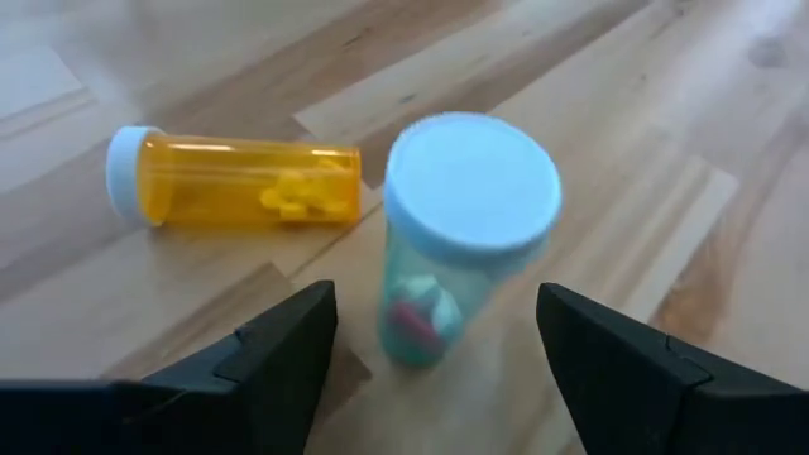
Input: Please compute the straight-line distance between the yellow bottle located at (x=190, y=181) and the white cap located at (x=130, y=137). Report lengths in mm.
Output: 18 millimetres
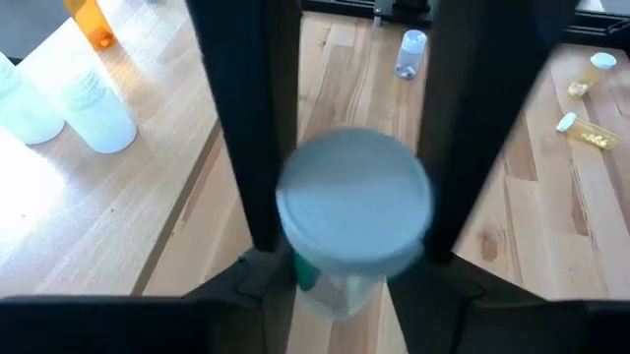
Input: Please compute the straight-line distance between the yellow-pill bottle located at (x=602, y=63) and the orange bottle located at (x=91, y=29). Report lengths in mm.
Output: 603 millimetres
